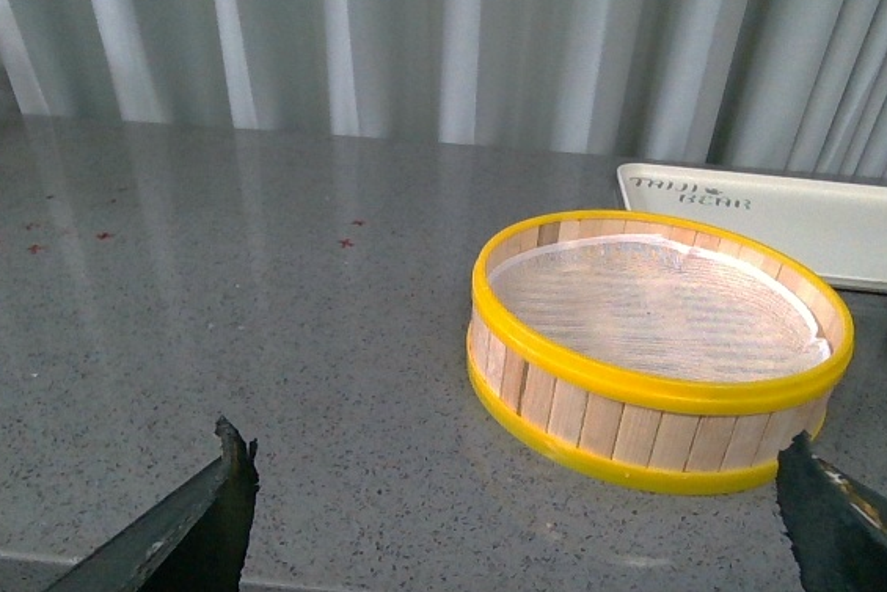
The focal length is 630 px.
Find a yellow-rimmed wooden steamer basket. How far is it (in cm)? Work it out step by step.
Location: (631, 426)
Endpoints: (473, 307), (828, 396)
Apparent size = sqrt((828 - 473)^2 + (396 - 307)^2) = 366 px
Physical size: about 18.9 cm
Depth = focal length * physical size / apparent size = 630 * 18.9 / 366 = 32.5 cm
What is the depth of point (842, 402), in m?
0.40
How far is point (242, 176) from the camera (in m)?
0.70
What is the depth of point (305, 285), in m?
0.49
